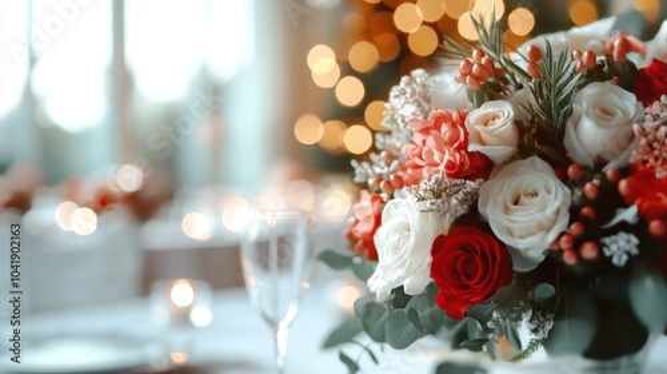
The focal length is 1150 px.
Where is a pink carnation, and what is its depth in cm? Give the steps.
Pixel: (442, 150)
Opposite edges: (404, 147), (488, 159)
Size in the image = sqrt((488 - 404)^2 + (159 - 147)^2) = 85 px
Physical size ≈ 6.4 cm
Distance = focal length * physical size / size in the image = 1150 * 6.4 / 85 = 86.6 cm
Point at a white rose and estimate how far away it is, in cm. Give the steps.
Pixel: (526, 209)
Opposite edges: (520, 160), (531, 267)
Size in the image = sqrt((531 - 520)^2 + (267 - 160)^2) = 108 px
Physical size ≈ 7.8 cm
Distance = focal length * physical size / size in the image = 1150 * 7.8 / 108 = 83.1 cm
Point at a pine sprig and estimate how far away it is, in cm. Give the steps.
Pixel: (554, 94)
Opposite edges: (550, 46), (551, 142)
Size in the image = sqrt((551 - 550)^2 + (142 - 46)^2) = 96 px
Physical size ≈ 7.1 cm
Distance = focal length * physical size / size in the image = 1150 * 7.1 / 96 = 85.1 cm
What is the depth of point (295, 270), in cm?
105.0
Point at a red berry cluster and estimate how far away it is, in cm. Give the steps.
Pixel: (580, 223)
Opposite edges: (572, 265), (586, 171)
Size in the image = sqrt((586 - 572)^2 + (265 - 171)^2) = 95 px
Physical size ≈ 6.6 cm
Distance = focal length * physical size / size in the image = 1150 * 6.6 / 95 = 79.9 cm
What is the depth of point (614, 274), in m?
0.830
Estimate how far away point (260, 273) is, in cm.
104.9
